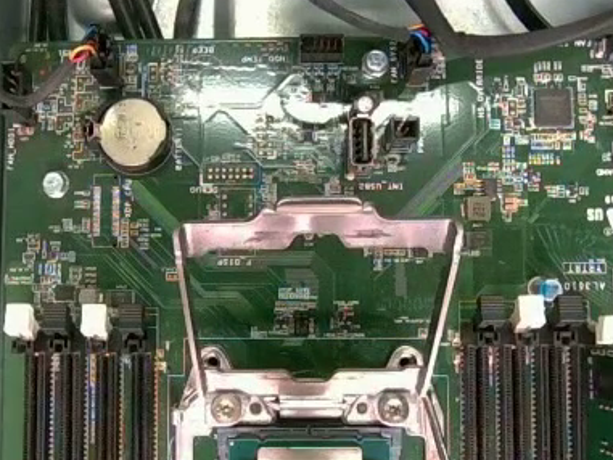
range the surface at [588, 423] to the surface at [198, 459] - 10.8 cm
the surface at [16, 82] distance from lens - 18.2 cm
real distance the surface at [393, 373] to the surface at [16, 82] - 13.6 cm
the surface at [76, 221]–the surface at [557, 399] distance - 14.7 cm
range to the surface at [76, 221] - 18.5 cm
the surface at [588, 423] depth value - 17.4 cm
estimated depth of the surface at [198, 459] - 17.4 cm
